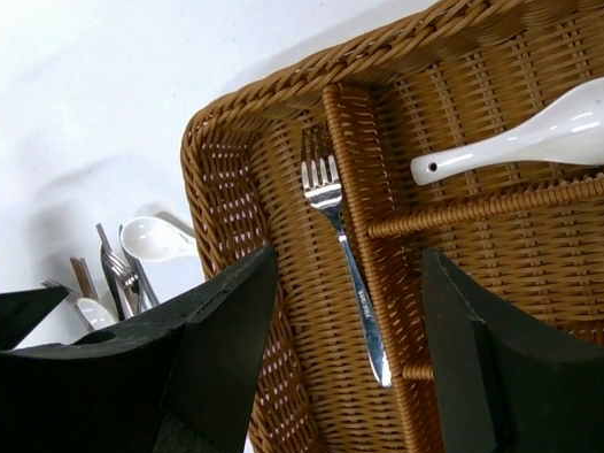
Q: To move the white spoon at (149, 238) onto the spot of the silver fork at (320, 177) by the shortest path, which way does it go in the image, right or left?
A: right
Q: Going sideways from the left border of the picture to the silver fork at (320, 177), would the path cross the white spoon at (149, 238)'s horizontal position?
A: yes
